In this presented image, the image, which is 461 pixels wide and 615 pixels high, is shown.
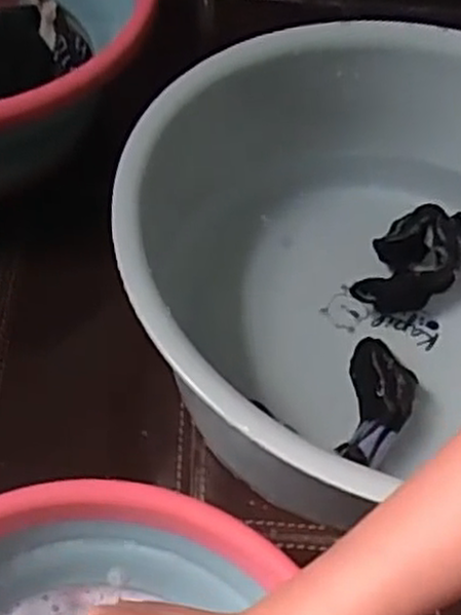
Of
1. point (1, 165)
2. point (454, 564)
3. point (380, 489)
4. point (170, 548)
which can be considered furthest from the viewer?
point (1, 165)

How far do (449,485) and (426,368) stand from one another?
0.273 meters

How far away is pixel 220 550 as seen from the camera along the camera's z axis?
402 millimetres

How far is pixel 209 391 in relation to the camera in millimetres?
396

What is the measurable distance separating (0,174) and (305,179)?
9.43 inches

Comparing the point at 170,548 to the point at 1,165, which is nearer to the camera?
the point at 170,548

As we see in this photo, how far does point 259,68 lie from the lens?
22.65 inches

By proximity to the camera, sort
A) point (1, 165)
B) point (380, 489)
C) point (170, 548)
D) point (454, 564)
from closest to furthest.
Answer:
point (454, 564)
point (380, 489)
point (170, 548)
point (1, 165)

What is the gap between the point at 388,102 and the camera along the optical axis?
24.43 inches

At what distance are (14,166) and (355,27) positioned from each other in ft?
0.900

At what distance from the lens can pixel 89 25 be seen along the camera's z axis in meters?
0.756

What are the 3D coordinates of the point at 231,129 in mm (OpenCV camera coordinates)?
(-1, -129, 584)

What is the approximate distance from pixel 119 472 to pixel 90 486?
196 mm

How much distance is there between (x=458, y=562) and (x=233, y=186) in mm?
355

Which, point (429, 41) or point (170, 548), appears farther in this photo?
point (429, 41)

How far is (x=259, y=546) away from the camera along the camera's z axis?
39.5 cm

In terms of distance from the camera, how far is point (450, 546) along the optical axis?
0.302m

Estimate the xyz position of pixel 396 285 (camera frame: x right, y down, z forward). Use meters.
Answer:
(0.119, -0.014, 0.583)

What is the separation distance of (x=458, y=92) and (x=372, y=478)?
35.1cm

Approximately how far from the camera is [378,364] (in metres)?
0.540

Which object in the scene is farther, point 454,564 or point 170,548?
point 170,548

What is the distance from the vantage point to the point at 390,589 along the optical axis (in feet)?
0.988

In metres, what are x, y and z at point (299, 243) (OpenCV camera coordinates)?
(0.051, -0.048, 0.614)
